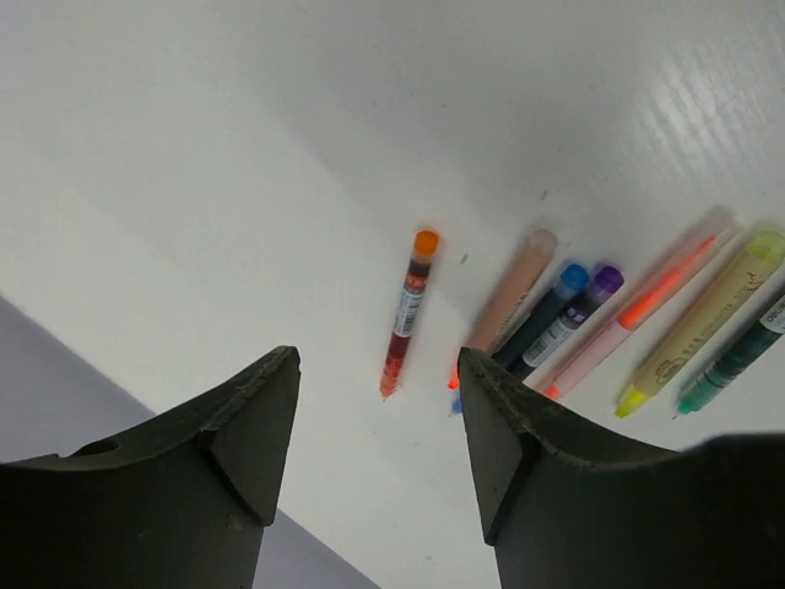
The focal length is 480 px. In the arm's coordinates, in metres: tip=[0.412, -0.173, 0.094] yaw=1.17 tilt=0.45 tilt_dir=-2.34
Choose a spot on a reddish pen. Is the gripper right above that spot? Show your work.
Reddish pen: at (426, 242)
Spot straight below the gripper: (447, 242)
Error right in the image ~ -0.009 m
Error up in the image ~ -0.003 m
Image right, in the arm's axes = (cos(yaw), sin(yaw)) = (cos(1.17), sin(1.17)) = (0.390, 0.921)
Image up, in the arm's axes = (-sin(yaw), cos(yaw)) = (-0.921, 0.390)
Move = error right * image right + error up * image up = -0.009 * (0.390, 0.921) + (-0.003) * (-0.921, 0.390) = (-0.001, -0.009) m
New position = tip + move = (0.412, -0.173) + (-0.001, -0.009) = (0.411, -0.182) m
Distance to move = sqrt((-0.001)**2 + (-0.009)**2) = 0.009 m
Lined up (within 0.02 m)? 0.009 < 0.02, so yes
